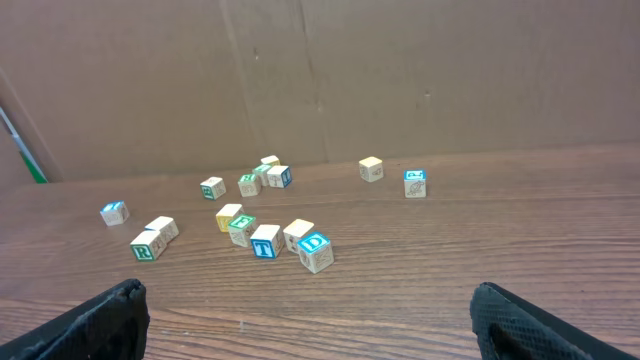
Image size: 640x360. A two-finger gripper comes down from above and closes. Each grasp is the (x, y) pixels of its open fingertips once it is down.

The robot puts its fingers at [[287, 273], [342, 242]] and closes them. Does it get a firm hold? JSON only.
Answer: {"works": true}

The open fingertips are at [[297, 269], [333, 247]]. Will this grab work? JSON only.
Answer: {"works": true}

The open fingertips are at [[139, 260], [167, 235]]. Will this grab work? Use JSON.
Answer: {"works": false, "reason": "finger_hits_object"}

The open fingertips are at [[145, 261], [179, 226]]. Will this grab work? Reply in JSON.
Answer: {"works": true}

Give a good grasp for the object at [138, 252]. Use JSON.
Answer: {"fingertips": [[134, 262], [182, 227]]}

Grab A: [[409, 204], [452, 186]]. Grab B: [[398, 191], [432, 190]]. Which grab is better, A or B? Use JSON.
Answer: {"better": "B", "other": "slips"}

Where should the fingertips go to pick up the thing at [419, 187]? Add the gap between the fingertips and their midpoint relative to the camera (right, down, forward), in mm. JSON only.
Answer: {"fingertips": [[392, 198], [436, 182]], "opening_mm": 78, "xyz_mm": [146, 18, 482]}

